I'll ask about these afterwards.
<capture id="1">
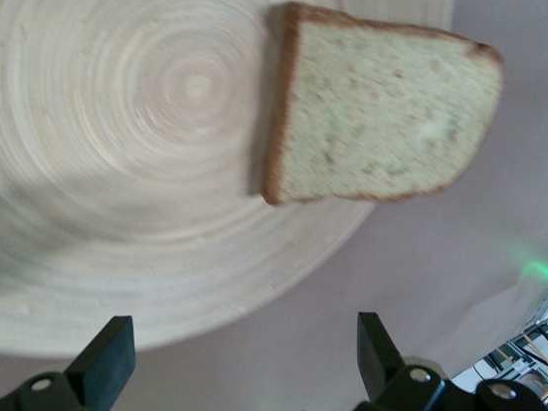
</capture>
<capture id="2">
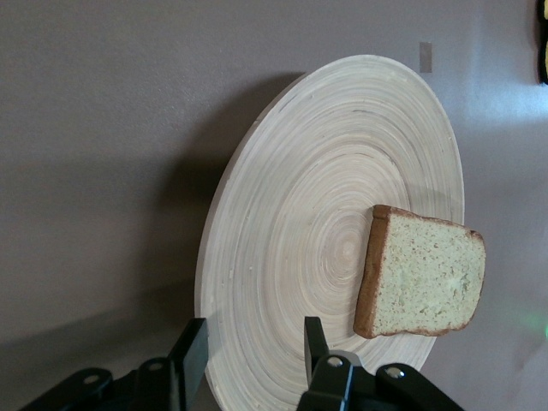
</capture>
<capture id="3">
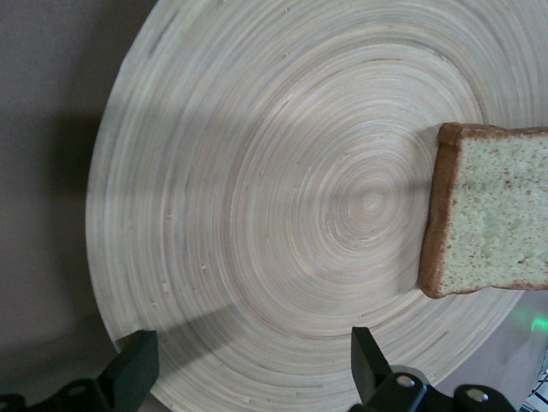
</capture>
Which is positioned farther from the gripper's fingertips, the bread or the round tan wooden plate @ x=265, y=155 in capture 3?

bread

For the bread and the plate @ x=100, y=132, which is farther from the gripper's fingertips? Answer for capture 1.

bread

